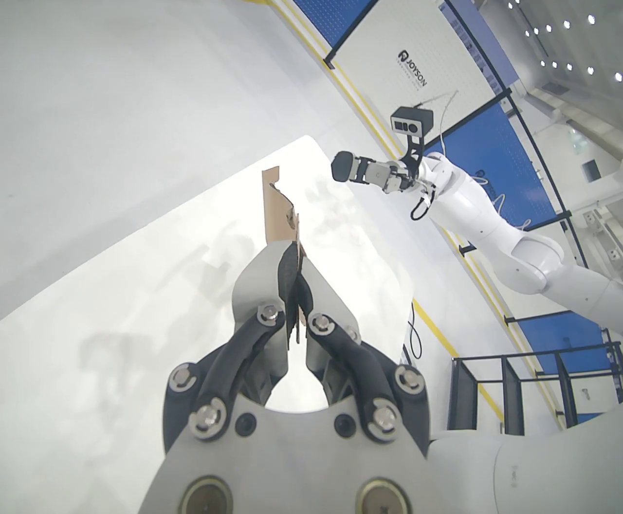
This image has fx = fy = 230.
Checking the spot at pixel (537, 372) against the spot at pixel (447, 421), the one with less depth is the spot at pixel (447, 421).
The distance separating the spot at pixel (229, 55) and the spot at pixel (83, 300) is roughly 6.5 feet.
The spot at pixel (142, 179) and the spot at pixel (537, 372) are 16.4 feet apart.
In camera coordinates, the spot at pixel (390, 82) has a depth of 7.8 feet.
